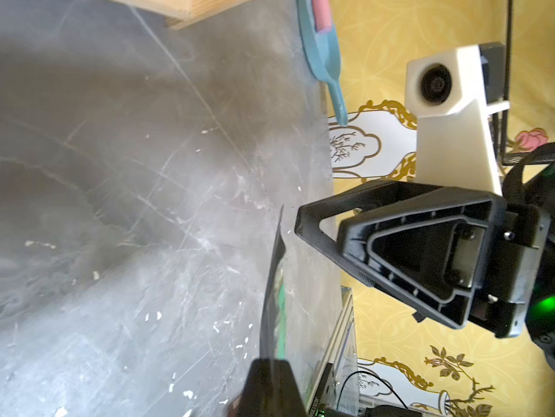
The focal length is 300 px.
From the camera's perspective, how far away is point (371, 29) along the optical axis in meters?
0.57

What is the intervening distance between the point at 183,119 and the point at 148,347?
0.485 feet

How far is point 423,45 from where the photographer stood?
1.781 ft

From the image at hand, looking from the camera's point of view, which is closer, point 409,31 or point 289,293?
point 289,293

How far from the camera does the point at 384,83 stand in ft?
1.91

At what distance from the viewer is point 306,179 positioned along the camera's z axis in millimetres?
454

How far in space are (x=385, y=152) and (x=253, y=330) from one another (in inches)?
17.84

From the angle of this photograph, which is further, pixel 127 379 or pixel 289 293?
pixel 289 293

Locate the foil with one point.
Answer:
[272,300]

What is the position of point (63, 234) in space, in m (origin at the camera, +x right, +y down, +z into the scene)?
(-0.104, 0.012, 0.138)

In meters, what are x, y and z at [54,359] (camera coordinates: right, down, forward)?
(-0.105, 0.066, 0.133)

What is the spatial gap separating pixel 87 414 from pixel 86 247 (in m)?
0.08

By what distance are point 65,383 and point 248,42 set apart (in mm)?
301

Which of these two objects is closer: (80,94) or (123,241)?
(80,94)

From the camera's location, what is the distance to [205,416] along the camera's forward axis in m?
0.23

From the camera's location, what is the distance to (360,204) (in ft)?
0.59

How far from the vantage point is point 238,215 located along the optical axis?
0.28 meters

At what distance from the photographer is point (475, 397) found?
66.4 cm
